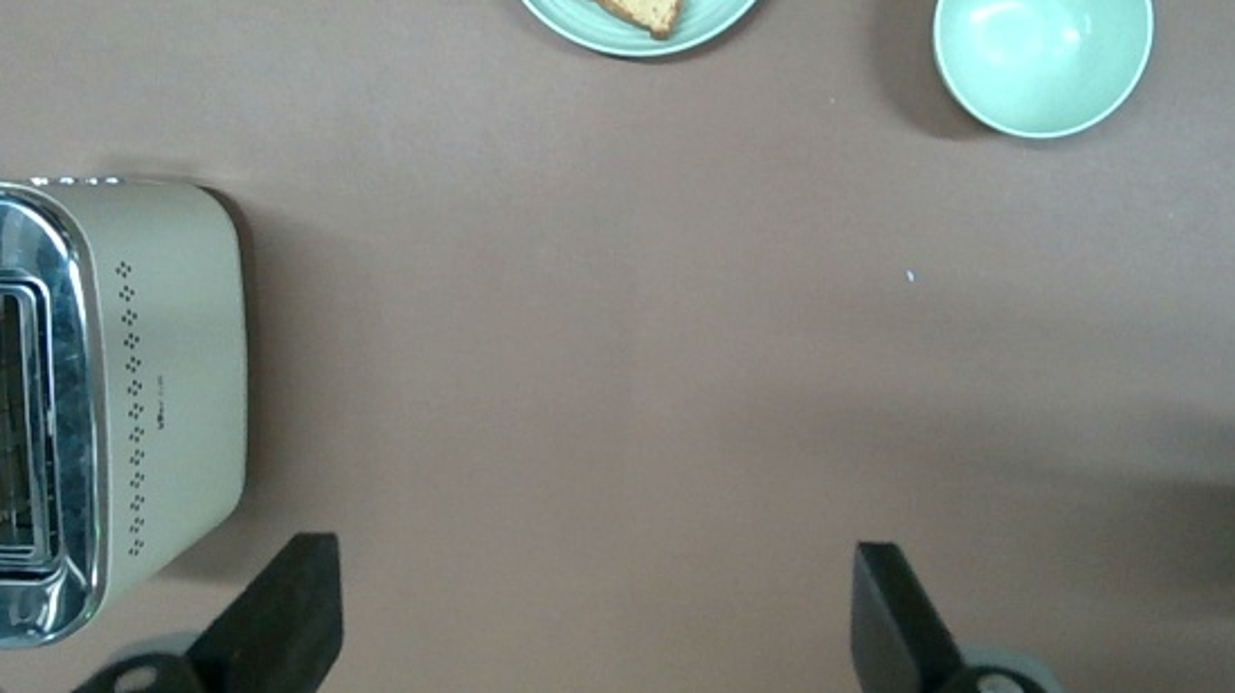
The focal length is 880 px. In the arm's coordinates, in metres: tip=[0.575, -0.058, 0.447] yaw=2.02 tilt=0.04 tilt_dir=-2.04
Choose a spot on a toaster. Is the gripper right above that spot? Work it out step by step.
Toaster: at (84, 295)
Where the gripper would land: (656, 314)
Offset right in the image ≈ -0.293 m
Offset up in the image ≈ 0.032 m
Image right, in the arm's axes = (cos(yaw), sin(yaw)) = (cos(2.02), sin(2.02)) = (-0.434, 0.901)
Image up, in the arm's axes = (-sin(yaw), cos(yaw)) = (-0.901, -0.434)
Move = offset right × image right + offset up × image up = -0.293 × (-0.434, 0.901) + 0.032 × (-0.901, -0.434) = (0.098, -0.278) m
Target = tip + move = (0.575, -0.058) + (0.098, -0.278) = (0.673, -0.336) m
Length of the move = √(0.098² + (-0.278)²) = 0.295 m
Lined up (within 0.02 m)? 0.295 ≥ 0.02, so no
